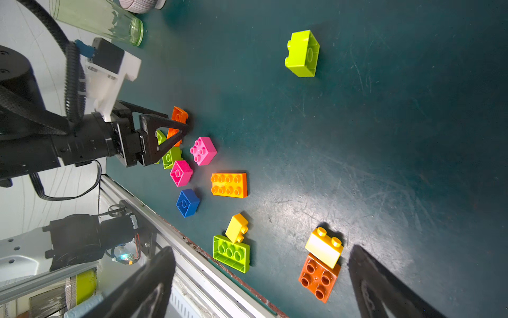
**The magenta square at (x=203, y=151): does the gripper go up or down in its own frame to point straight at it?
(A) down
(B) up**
(A)

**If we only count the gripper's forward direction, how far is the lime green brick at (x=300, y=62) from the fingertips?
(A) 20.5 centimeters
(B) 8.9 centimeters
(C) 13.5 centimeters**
(C)

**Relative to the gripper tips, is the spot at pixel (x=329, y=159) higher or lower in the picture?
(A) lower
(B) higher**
(B)

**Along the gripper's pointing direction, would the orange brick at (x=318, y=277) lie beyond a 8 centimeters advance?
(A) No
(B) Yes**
(A)

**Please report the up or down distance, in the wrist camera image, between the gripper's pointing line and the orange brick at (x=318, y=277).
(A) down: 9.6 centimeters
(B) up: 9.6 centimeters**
(A)

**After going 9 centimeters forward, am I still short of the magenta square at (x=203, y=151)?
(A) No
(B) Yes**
(B)

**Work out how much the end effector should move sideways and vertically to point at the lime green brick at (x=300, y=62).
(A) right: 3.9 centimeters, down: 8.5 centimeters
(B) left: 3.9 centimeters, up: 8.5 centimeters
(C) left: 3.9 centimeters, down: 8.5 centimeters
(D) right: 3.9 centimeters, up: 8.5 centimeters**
(D)

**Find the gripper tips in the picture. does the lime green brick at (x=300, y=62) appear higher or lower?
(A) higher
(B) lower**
(A)

